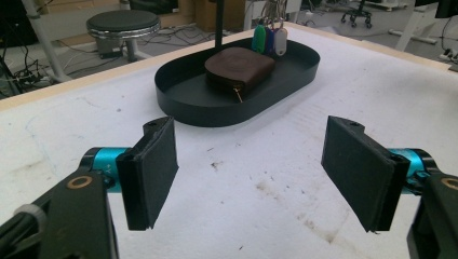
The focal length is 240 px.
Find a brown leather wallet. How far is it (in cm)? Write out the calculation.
Pixel: (239, 67)
Edges: (208, 58), (262, 80)
Span in pixels = sqrt((262 - 208)^2 + (80 - 58)^2) = 58 px
True span ≈ 9.1 cm
Distance from the camera = focal length * true span / span in pixels = 240 * 9.1 / 58 = 37.7 cm
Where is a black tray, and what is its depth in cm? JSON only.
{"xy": [212, 111], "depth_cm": 26.9}
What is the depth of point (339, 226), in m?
0.191
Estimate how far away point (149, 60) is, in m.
0.468
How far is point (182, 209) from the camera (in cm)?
19.6
